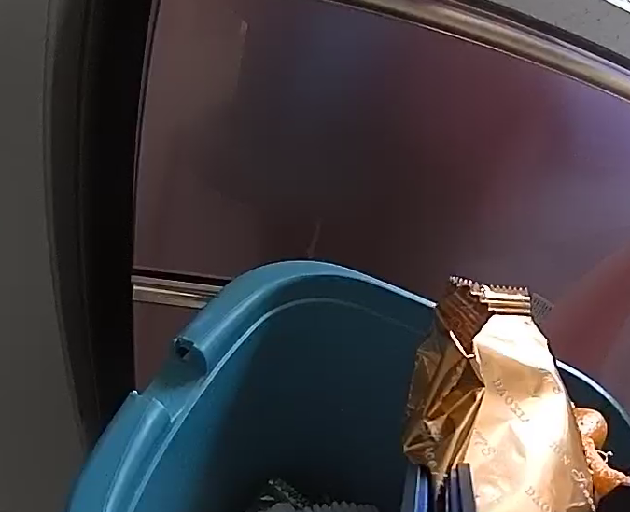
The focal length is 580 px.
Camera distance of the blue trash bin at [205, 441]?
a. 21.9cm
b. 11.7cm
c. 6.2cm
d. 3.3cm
a

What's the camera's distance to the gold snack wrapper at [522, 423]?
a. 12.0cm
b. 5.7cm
a

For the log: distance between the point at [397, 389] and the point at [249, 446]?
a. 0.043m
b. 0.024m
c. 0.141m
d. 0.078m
d

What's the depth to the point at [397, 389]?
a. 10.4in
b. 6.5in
a

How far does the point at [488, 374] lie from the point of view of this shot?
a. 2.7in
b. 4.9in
b

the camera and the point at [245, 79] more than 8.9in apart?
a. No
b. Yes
b

